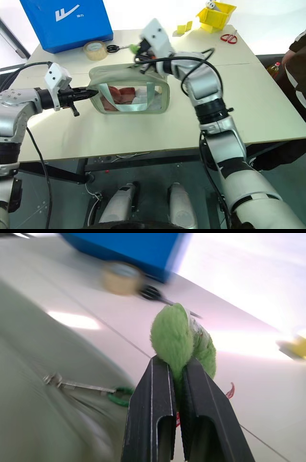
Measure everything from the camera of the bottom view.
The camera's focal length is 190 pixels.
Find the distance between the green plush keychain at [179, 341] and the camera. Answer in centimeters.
8 centimeters
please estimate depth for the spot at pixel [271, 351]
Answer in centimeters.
44 centimeters
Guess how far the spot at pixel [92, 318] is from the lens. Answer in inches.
15 inches
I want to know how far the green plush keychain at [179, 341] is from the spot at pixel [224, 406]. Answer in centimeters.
3 centimeters
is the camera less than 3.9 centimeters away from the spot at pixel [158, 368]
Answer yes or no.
no
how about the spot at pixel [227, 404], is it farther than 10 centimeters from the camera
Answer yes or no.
no
